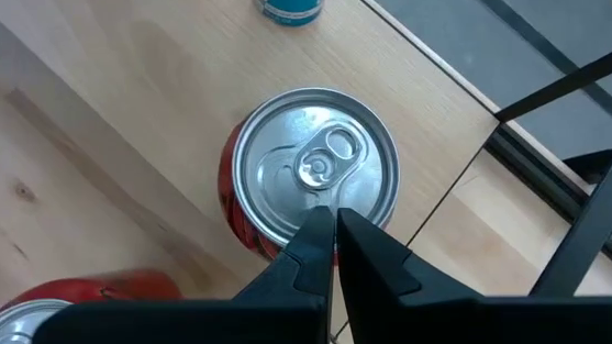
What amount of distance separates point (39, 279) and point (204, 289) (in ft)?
0.37

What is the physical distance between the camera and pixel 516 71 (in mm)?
1343

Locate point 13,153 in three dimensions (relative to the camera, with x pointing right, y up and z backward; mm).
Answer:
(-215, 14, -261)

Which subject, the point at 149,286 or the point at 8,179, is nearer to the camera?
the point at 149,286

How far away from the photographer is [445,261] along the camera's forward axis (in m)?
0.28

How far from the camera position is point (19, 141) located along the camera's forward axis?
26.4 centimetres

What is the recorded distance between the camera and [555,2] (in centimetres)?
144.5

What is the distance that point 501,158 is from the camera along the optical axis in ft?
1.00

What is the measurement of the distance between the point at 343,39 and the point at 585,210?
0.648ft

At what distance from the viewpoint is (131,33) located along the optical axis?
244 mm

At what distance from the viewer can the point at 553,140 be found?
1.29 metres

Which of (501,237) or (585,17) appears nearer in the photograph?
(501,237)

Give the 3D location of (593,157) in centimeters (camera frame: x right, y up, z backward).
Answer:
(25.1, 1.2, -30.7)

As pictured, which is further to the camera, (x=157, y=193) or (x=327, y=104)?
(x=157, y=193)

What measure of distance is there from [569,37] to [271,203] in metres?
1.77

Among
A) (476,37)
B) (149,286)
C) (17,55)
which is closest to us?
(149,286)

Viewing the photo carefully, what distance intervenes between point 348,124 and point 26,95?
0.27 metres

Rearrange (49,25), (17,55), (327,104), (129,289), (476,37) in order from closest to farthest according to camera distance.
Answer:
1. (327,104)
2. (129,289)
3. (49,25)
4. (17,55)
5. (476,37)

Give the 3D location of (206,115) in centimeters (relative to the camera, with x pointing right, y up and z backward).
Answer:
(-6.7, 3.8, -23.8)

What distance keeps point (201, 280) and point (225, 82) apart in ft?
0.47

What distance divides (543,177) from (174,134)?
0.952 feet

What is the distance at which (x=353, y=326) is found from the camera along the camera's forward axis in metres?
0.09

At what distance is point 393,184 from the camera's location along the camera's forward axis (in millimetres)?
126
